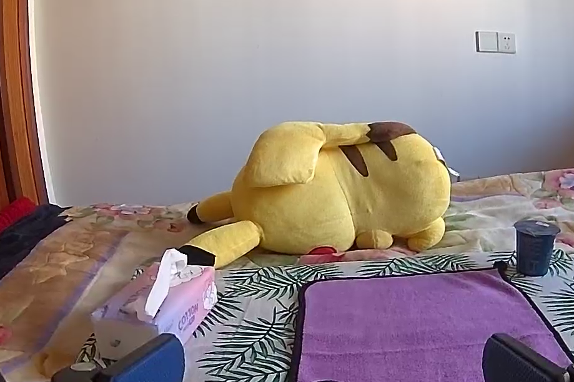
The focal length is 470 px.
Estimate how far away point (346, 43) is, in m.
1.638
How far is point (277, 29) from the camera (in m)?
1.606
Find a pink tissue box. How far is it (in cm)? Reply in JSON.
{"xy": [118, 331], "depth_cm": 42.9}
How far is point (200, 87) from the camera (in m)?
1.656
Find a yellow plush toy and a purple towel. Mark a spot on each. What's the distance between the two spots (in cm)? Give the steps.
Yellow plush toy: at (313, 185), depth ≈ 74.8 cm
Purple towel: at (382, 339), depth ≈ 47.4 cm
Gap in the image plane ≈ 20.6 cm
Depth gap = 74.8 − 47.4 = 27.4 cm
Straight-line distance = √(gap in the image plane² + depth gap²) = √(20.6² + 27.4²) = 34.3 cm
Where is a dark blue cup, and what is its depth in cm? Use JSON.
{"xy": [535, 235], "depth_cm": 59.1}
